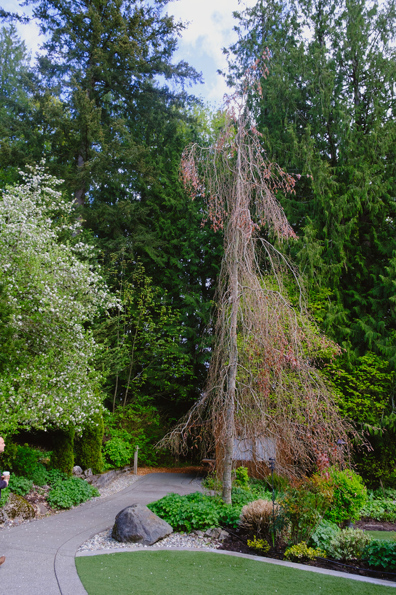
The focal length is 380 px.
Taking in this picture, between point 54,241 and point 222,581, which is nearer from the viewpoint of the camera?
point 222,581

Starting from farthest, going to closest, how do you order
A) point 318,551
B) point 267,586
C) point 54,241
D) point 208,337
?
point 208,337, point 54,241, point 318,551, point 267,586

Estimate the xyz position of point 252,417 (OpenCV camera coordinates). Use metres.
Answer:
(0.77, 1.70, 5.44)

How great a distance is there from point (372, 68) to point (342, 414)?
9.55m

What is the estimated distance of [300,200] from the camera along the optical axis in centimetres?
1143

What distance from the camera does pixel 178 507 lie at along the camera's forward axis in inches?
217

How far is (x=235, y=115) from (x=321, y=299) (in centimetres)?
525

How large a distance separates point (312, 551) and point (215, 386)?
2344mm

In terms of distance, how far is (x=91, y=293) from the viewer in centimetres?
797

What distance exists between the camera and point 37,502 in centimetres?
656

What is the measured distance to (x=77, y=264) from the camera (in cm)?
761

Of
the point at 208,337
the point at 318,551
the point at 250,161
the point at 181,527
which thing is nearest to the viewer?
the point at 318,551

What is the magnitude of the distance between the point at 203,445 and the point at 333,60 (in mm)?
11132

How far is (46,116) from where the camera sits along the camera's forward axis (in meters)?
11.4

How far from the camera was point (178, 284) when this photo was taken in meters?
13.2

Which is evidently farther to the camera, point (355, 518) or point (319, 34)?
point (319, 34)

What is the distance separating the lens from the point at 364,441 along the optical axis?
26.1 feet

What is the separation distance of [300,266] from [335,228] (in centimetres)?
158

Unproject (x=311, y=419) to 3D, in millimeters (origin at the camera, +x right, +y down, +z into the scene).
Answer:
(1585, 1702, 5359)

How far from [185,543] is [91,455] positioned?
463cm

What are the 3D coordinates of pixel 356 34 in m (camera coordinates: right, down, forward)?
(4.48, -7.39, 10.84)

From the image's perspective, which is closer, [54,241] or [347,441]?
[347,441]

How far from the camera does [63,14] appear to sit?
13039mm
